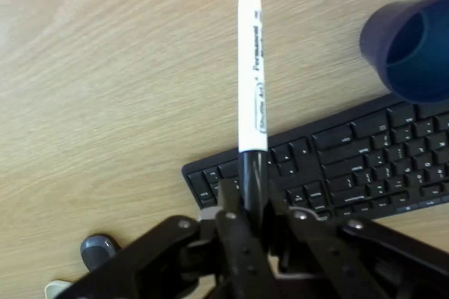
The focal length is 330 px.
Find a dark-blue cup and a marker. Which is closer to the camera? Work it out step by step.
Dark-blue cup: pixel (419, 32), depth ≈ 29.2 cm
Marker: pixel (249, 27), depth ≈ 14.6 cm
Compare the depths: 14.6 < 29.2
Closer to the camera: marker
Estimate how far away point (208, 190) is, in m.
0.406
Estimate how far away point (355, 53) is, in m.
0.329
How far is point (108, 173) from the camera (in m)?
0.439
